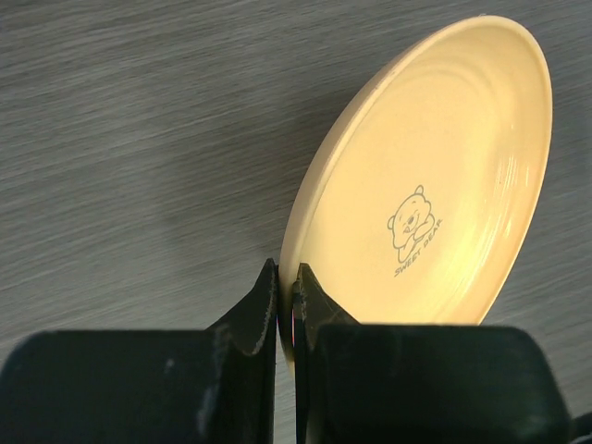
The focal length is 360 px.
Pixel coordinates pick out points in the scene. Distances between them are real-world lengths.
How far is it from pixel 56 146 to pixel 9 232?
0.066 m

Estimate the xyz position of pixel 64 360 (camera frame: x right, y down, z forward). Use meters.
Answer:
(-0.021, 0.012, 0.032)

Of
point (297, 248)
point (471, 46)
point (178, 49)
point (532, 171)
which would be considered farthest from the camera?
point (178, 49)

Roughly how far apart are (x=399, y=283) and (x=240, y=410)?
17.2 centimetres

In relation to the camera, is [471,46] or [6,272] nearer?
[471,46]

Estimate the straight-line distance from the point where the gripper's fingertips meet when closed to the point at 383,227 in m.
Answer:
0.060

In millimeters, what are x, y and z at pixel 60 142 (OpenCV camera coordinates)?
(-155, -53, 236)

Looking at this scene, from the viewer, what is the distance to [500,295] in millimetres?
298

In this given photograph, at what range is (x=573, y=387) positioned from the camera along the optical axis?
1.064 ft

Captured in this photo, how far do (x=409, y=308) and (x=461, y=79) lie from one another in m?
0.129

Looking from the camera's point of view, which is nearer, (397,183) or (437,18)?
(397,183)

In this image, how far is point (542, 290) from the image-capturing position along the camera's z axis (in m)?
0.303

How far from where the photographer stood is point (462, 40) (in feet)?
0.481

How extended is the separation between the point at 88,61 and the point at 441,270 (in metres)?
0.262

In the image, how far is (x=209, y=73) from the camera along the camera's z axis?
0.244m

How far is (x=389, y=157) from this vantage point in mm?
167

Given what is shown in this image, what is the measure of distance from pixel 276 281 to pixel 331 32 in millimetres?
204

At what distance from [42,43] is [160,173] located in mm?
106

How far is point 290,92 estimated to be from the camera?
25.3 centimetres

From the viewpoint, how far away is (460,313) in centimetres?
23.3

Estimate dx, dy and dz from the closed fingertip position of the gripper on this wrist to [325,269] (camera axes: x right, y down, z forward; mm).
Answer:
(16, 2, 15)

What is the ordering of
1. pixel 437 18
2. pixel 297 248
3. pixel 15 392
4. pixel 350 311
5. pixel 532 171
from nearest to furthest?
pixel 15 392 < pixel 297 248 < pixel 350 311 < pixel 532 171 < pixel 437 18

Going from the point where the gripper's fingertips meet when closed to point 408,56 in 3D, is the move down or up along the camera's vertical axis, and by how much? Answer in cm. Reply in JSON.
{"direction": "up", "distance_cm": 7.6}

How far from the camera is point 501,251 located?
0.233 meters

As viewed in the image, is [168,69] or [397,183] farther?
[168,69]

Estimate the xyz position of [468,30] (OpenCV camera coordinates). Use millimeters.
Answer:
(68, -76, 141)

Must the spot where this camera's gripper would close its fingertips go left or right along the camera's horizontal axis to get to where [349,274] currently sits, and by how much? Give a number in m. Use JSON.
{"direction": "right", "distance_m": 0.029}
